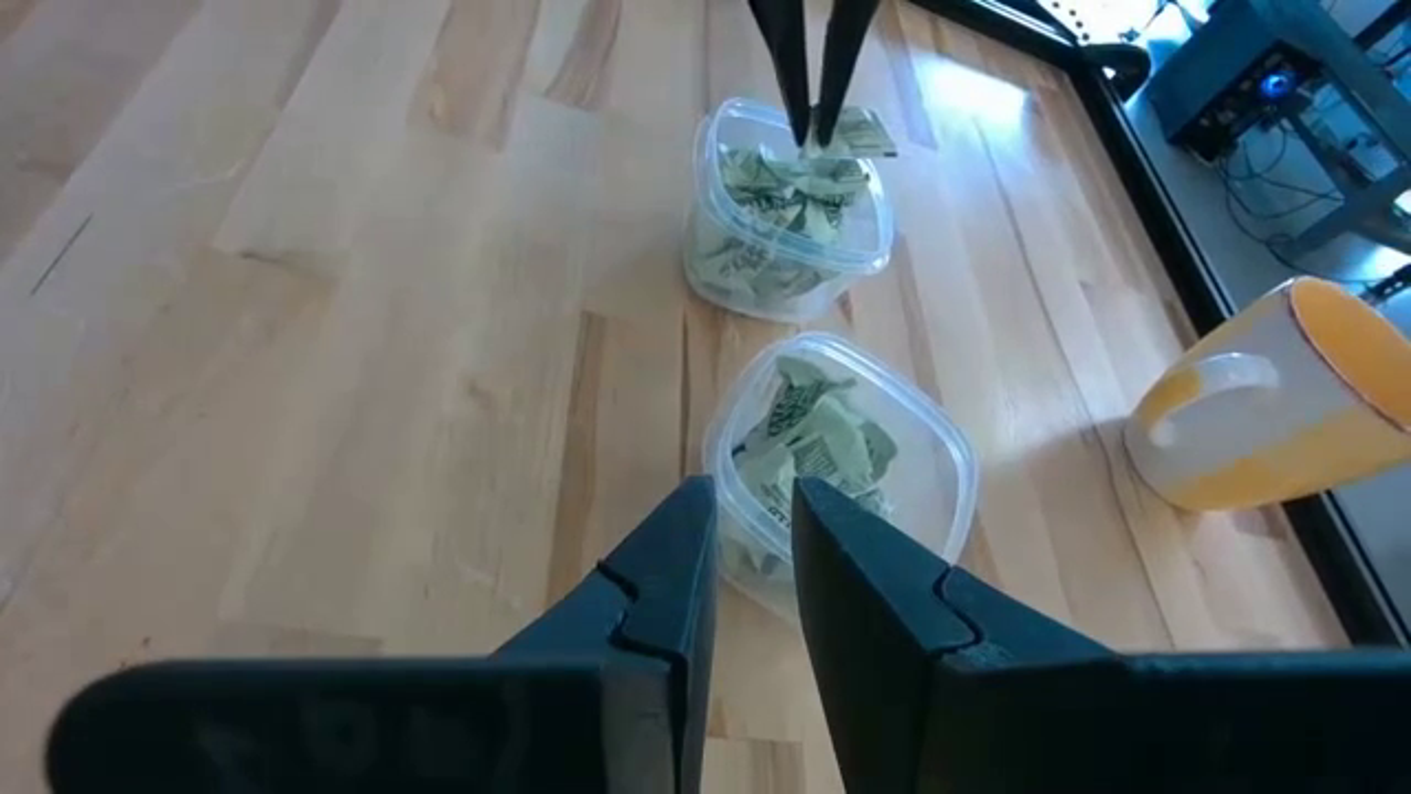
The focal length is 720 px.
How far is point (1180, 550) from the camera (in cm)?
35.2
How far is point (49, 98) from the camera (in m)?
0.25
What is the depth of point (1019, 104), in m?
0.56
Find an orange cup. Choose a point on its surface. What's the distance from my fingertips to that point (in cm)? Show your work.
Where the fingertips would meet: pixel (772, 516), depth ≈ 10.9 cm
Orange cup: pixel (1290, 409), depth ≈ 29.5 cm
Ahead = object depth − fingertip depth = 29.5 − 10.9 = 18.6 cm
Right of the fingertips ≈ 23.4 cm
Down from the fingertips ≈ -1.2 cm
Distance = √(ahead² + right² + down²) = √(18.6² + 23.4² + (-1.2)²) = 29.9 cm
